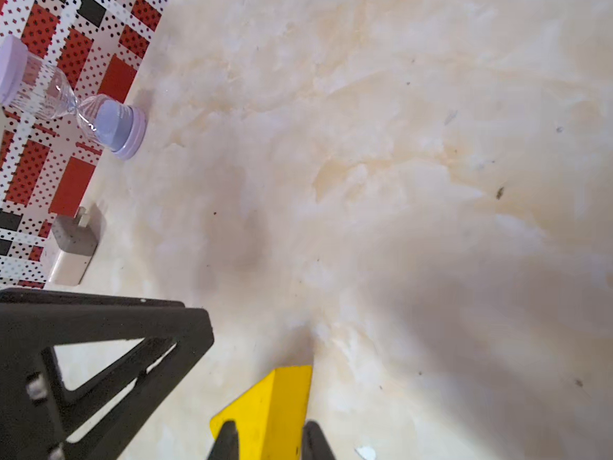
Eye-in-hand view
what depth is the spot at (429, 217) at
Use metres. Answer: It's 0.147 m away.
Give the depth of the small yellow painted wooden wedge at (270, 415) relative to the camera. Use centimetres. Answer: 13.1 cm or so.
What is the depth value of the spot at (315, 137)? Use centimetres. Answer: About 18.6 cm.
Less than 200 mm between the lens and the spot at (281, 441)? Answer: Yep
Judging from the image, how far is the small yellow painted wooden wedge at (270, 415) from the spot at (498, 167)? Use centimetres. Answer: Around 11.9 cm.
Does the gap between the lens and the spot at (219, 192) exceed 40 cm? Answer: Nope
